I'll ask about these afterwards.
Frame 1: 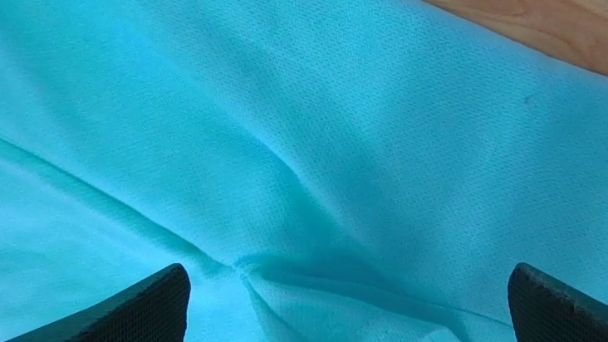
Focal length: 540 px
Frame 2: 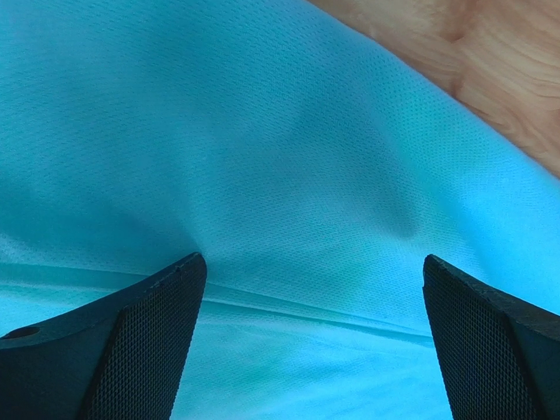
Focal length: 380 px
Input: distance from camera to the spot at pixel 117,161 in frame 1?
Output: Maybe 9.1 inches.
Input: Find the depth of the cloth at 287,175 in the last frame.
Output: It's roughly 5.6 inches from the lens.
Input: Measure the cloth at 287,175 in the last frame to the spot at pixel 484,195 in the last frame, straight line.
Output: 3.7 inches or so.
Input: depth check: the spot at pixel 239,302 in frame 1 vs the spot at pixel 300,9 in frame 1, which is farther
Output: The spot at pixel 239,302 in frame 1 is the more distant one.
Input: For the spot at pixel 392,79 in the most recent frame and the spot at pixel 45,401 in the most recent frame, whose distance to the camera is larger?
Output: The spot at pixel 392,79 in the most recent frame is further away.
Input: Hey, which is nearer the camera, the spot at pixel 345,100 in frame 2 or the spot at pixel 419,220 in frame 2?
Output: The spot at pixel 345,100 in frame 2 is in front.
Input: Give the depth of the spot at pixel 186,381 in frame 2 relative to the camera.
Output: 7.9 inches.
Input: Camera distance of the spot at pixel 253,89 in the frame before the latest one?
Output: I'd say 8.0 inches.
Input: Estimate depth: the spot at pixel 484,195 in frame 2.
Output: Maybe 6.5 inches.
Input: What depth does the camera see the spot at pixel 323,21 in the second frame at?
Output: Depth: 4.4 inches.
